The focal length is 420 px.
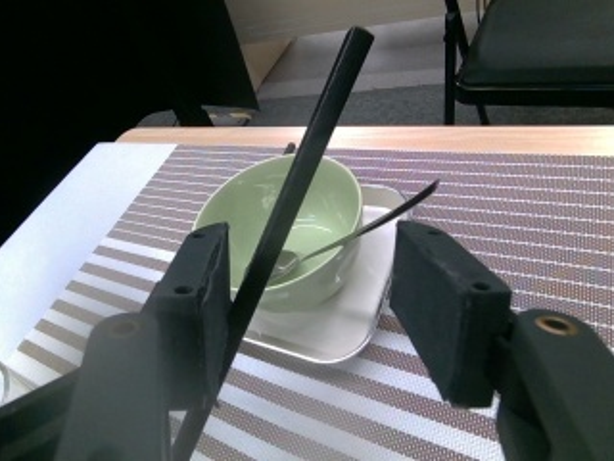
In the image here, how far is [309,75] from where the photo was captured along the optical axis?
5.917 ft

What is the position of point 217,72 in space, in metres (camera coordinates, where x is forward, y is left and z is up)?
(1.376, 0.301, 0.532)

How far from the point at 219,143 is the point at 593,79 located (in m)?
0.665

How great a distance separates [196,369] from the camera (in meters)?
0.076

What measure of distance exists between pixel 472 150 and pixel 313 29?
1.368 m

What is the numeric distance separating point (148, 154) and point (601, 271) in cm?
47.0

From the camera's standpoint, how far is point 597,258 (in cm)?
27.0

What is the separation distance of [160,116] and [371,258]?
1.565 metres

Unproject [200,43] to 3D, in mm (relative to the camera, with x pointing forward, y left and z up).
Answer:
(1310, 343, 601)

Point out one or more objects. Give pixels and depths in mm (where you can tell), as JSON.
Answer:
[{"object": "spoon", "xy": [359, 231], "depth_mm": 236}, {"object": "chopstick", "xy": [292, 214]}, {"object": "white square plate", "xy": [330, 333], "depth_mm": 282}]

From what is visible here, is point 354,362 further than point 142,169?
No

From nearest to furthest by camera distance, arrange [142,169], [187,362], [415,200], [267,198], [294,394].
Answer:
[187,362]
[415,200]
[294,394]
[267,198]
[142,169]

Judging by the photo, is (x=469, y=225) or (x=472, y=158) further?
(x=472, y=158)

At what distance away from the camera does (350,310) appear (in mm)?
290

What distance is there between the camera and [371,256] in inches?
12.38

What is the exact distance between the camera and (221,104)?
1.481 metres

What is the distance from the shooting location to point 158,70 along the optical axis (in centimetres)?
141.3

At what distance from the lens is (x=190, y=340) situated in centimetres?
7.4
